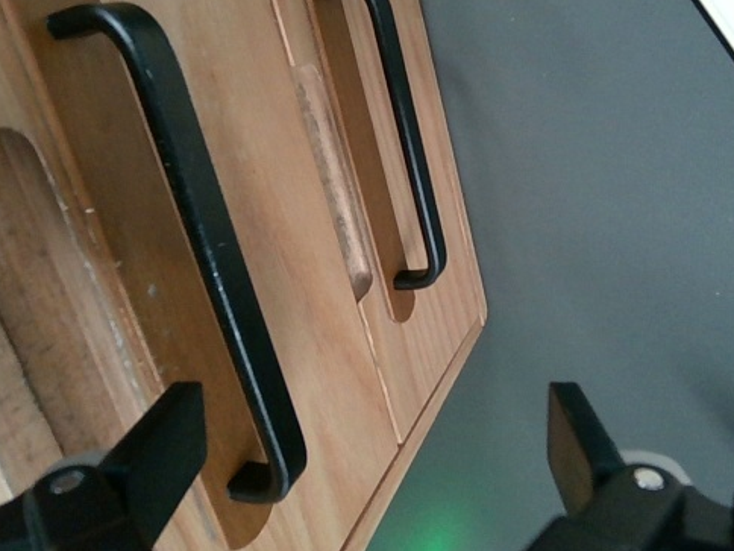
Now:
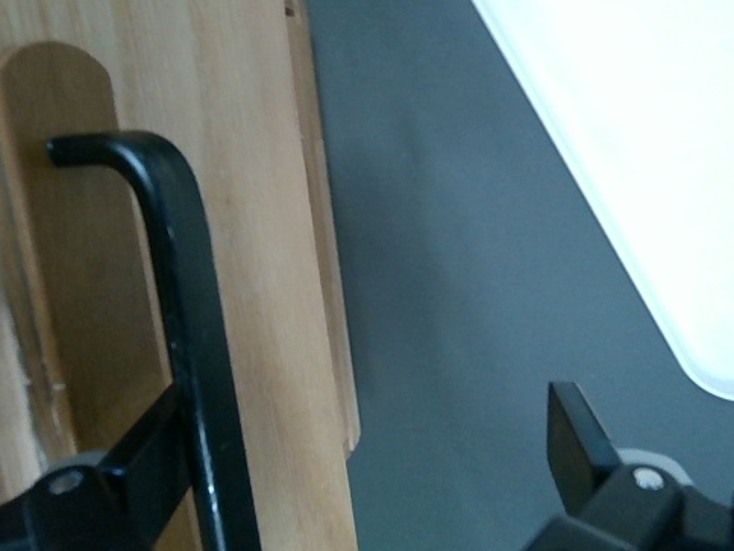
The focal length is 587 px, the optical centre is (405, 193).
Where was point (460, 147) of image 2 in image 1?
[574, 1]
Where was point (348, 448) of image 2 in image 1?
[478, 323]
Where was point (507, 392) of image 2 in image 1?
[638, 248]
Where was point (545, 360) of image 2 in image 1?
[678, 210]
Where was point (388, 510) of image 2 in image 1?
[520, 379]
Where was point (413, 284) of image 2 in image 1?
[532, 153]
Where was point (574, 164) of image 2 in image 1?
out of view
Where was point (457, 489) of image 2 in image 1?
[590, 350]
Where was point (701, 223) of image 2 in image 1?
out of view
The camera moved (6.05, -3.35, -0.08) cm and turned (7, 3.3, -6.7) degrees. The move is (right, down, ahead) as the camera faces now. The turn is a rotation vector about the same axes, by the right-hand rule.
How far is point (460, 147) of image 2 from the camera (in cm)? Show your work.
In image 1: (574, 1)
Lens distortion: small
Without the rotation = (574, 1) rotated by (-7, -3.3, 6.7) degrees = (550, 98)
Disparity in x = 550 − 460 = 90 px
Pixels from centre = 550 − 405 = 145 px
Depth = (focal length × move right − pixels from centre × move ahead) / disparity = (587 × 6.05 − 145 × (-0.08)) / 90 = (3551.35 − (-11.6)) / 90 = 3562.95 / 90 = 39.6 cm
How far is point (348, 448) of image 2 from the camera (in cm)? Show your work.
In image 1: (478, 323)
Lens distortion: small
Without the rotation = (478, 323) rotated by (-7, -3.3, 6.7) degrees = (426, 406)
Disparity in x = 426 − 348 = 78 px
Pixels from centre = 426 − 405 = 21 px
Depth = (focal length × move right − pixels from centre × move ahead) / disparity = (587 × 6.05 − 21 × (-0.08)) / 78 = (3551.35 − (-1.68)) / 78 = 3553.03 / 78 = 45.6 cm
